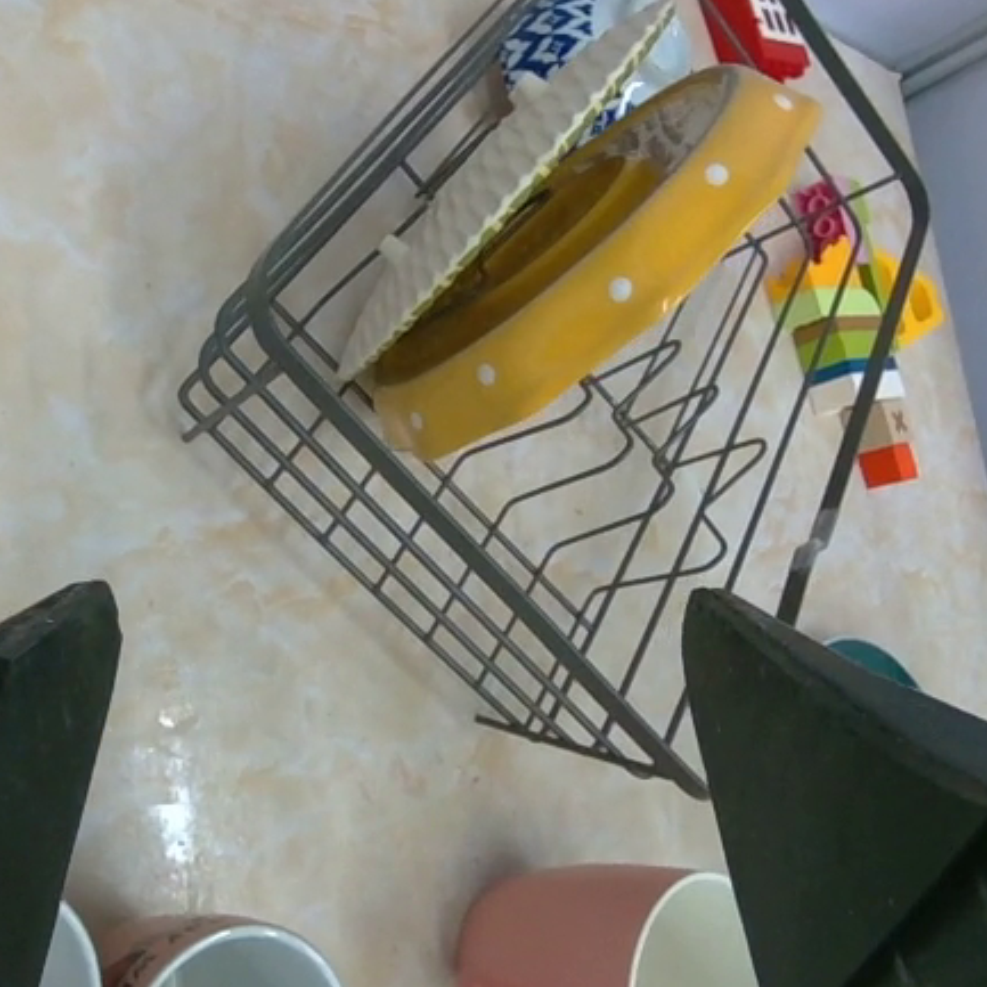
Question: Tell me how much farther the gripper must advance to line up with the yellow dotted plate located at column 634, row 217. Give it in inches.
Answer: 6.5 inches.

Question: Could you work out how far sideways the hand needs to shift to line up with the rack located at column 527, row 548? Give it in inches.
Answer: Right: 2.5 inches.

Question: Which direction and how far sideways to align the fingertips with the yellow dotted plate located at column 634, row 217? Give it in inches.
Answer: Right: 2.8 inches.

Question: How far is it, along the gripper's heading, from the fingertips to the rack located at column 527, row 548? Give it in inches.
Answer: 7.9 inches.

